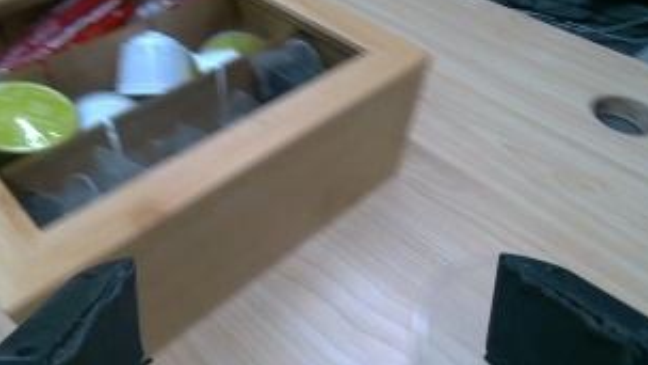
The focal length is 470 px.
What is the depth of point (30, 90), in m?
0.245
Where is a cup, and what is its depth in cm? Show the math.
Position in the image: (156, 65)
Opposite edges: (120, 62), (192, 62)
Size in pixels = 192 − 120 = 72 px
Real size ≈ 4.1 cm
Depth = focal length × real size / size in pixels = 470 × 4.1 / 72 = 26.8 cm
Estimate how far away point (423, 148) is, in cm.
32.5
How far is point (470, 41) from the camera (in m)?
0.411
